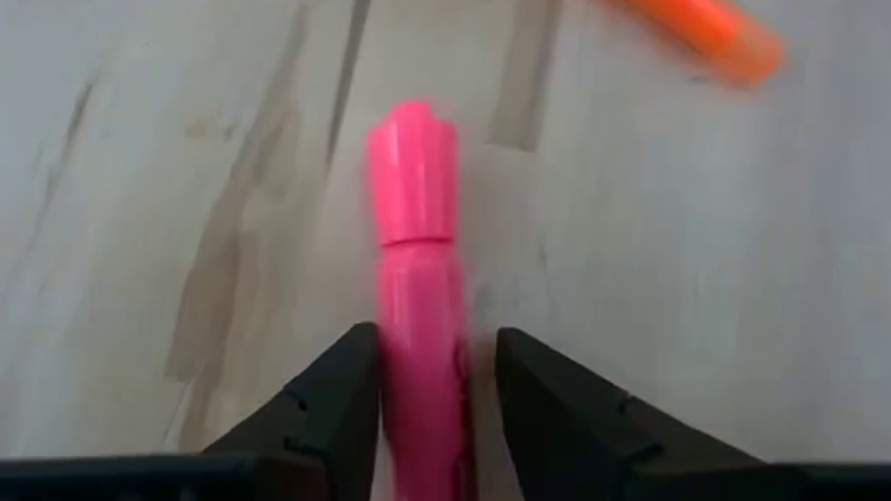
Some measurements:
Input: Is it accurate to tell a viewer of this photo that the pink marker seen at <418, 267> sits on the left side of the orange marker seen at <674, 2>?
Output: Yes.
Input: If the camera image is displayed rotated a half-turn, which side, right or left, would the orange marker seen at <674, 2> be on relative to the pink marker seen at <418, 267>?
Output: Left.
